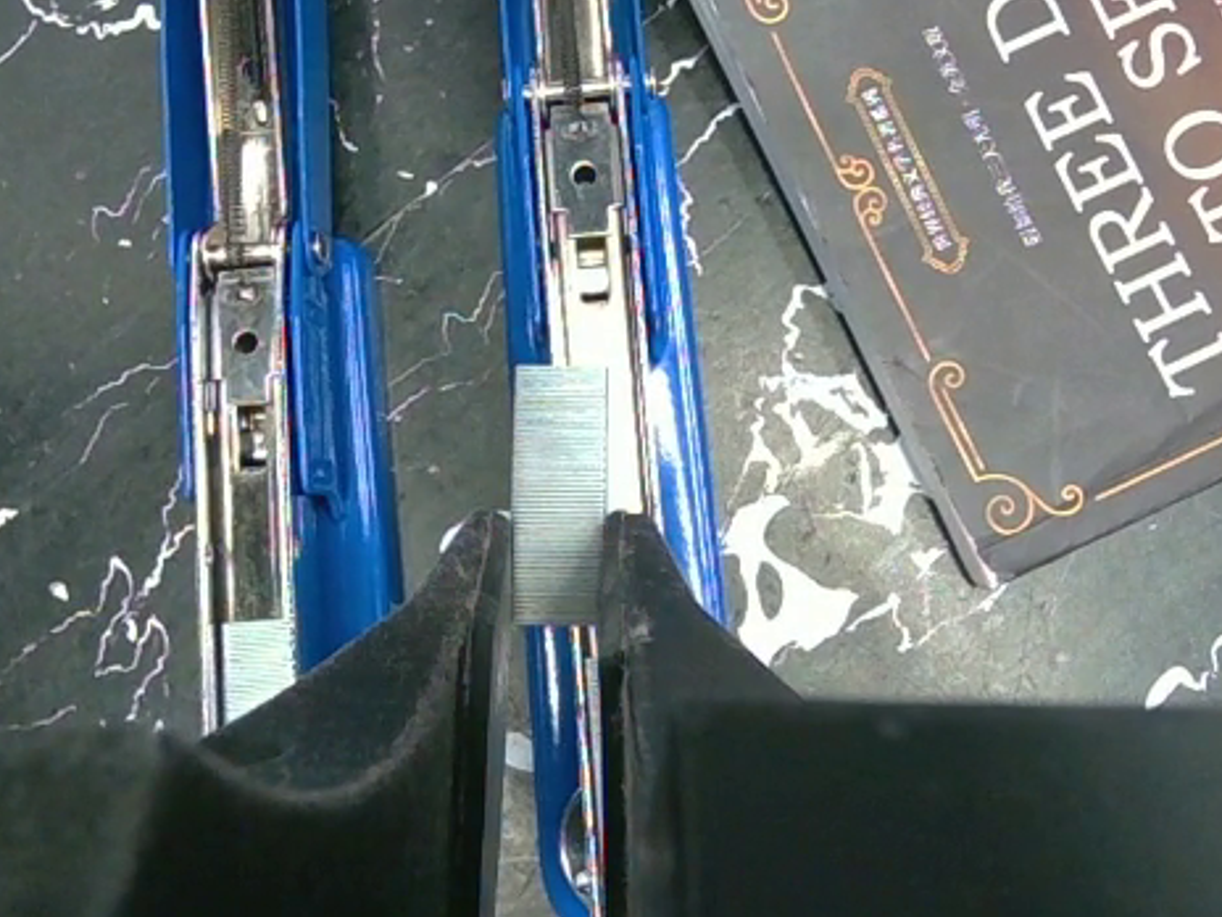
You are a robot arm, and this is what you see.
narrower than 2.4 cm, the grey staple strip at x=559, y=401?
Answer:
Yes
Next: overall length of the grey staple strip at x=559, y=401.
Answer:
It's 3.5 cm long.
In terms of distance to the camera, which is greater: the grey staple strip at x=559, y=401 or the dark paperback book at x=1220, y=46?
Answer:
The farther one is the dark paperback book.
